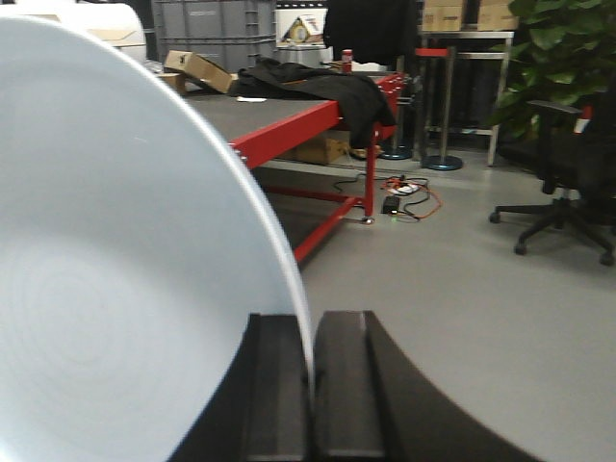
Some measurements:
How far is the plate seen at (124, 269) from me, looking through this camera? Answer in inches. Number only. 5.8
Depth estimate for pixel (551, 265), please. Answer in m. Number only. 2.277
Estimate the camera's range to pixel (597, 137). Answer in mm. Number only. 2140
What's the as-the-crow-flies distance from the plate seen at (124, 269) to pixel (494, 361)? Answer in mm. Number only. 1735
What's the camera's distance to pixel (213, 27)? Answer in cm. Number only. 255.5
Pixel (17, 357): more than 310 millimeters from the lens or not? Nope.
